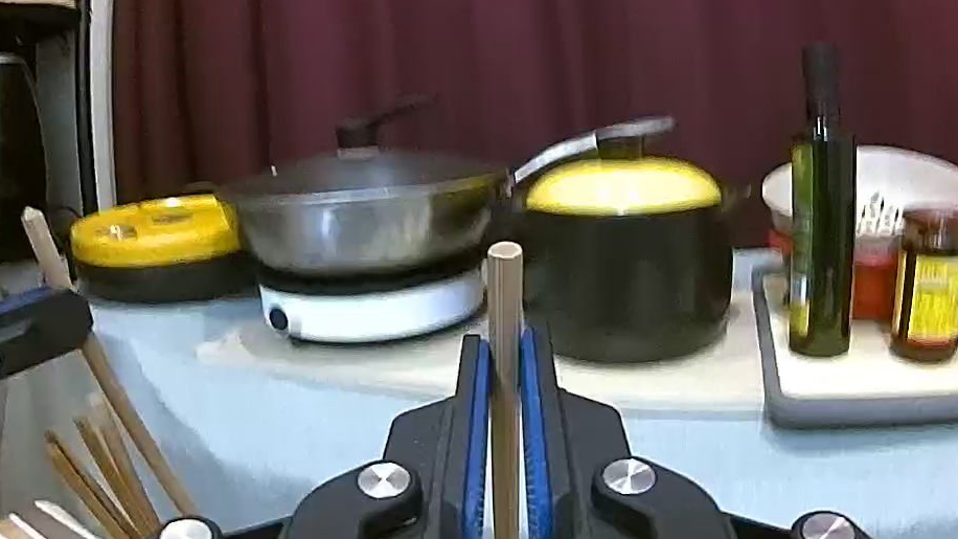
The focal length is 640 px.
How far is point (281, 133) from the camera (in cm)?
109.6
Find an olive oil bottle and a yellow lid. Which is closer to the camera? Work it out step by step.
Olive oil bottle: at (823, 156), depth: about 48.1 cm
Yellow lid: at (591, 184), depth: about 57.4 cm
Compare the depths: 48.1 < 57.4
Closer to the camera: olive oil bottle
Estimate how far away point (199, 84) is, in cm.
111.0
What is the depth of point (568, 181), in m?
0.591
